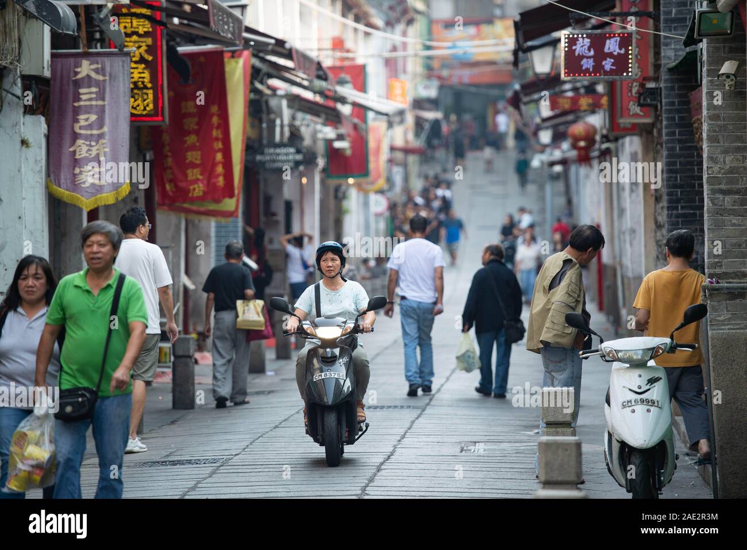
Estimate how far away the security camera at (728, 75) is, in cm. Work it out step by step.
Opposite edges: (731, 60), (726, 89)
True size ~ 21.7 cm
Size in the image = sqrt((731 - 726)**2 + (89 - 60)**2) = 29 px
Focal length ~ 1180 px
Depth = focal length * true size / size in the image = 1180 * 21.7 / 29 = 883.0 cm
